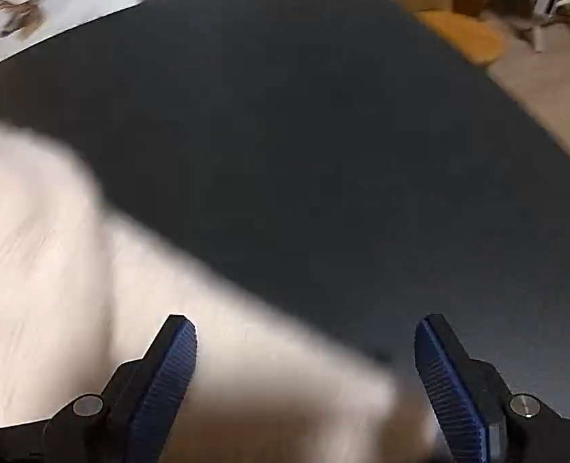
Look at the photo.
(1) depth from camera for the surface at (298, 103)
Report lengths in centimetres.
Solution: 24.1 cm
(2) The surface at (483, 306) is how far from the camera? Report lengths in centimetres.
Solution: 15.2 cm
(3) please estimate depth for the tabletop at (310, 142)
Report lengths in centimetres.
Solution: 22.0 cm
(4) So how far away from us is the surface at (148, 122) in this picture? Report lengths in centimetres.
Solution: 25.0 cm
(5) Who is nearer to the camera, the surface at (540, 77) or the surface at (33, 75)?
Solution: the surface at (33, 75)
